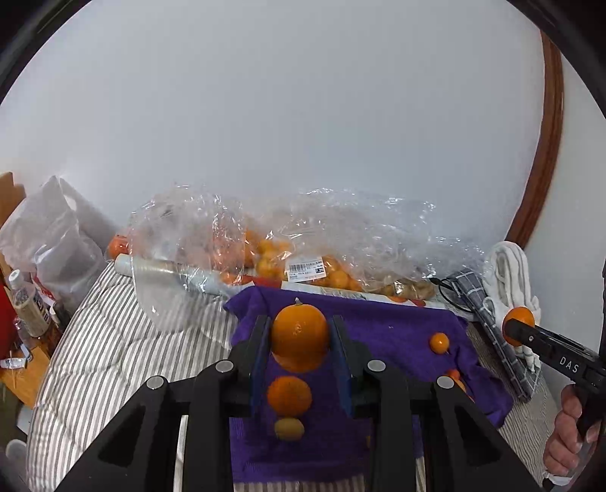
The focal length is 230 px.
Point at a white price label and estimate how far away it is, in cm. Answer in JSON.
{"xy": [310, 268], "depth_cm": 34.9}
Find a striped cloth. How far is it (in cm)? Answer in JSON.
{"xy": [110, 349], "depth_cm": 18.3}
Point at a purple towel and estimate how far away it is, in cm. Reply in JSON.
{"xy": [331, 451], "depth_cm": 16.2}
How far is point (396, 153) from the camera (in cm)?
35.9
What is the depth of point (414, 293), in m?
0.388
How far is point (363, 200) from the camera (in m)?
0.362
